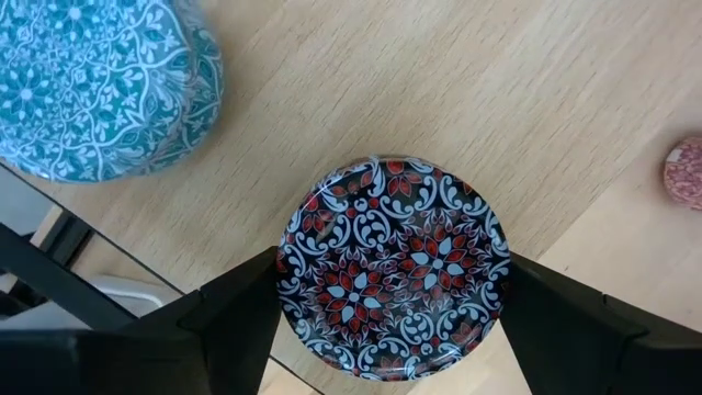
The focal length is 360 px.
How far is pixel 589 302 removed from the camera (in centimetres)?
7.0

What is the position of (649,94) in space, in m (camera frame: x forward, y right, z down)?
(0.125, 0.105, -0.038)

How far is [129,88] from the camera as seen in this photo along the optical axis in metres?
0.080

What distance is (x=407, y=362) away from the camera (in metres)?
0.095

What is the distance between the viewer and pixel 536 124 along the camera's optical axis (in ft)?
0.418

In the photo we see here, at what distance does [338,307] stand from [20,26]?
97 millimetres

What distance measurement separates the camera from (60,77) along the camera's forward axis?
0.262ft

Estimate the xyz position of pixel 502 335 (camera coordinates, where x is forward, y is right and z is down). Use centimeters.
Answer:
(30.3, 12.8, 11.5)

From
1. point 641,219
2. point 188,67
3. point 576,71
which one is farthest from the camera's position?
point 641,219

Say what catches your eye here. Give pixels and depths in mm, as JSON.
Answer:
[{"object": "blue patterned holder", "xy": [100, 81], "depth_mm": 80}]

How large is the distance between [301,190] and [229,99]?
0.135ft

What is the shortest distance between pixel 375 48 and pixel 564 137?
0.247 ft

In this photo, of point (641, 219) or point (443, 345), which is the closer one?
point (443, 345)

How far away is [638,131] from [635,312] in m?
0.092

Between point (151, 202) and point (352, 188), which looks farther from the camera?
point (151, 202)

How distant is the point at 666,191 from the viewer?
0.275 metres

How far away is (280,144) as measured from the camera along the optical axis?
12.9 cm

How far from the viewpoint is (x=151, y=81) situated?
0.261 feet
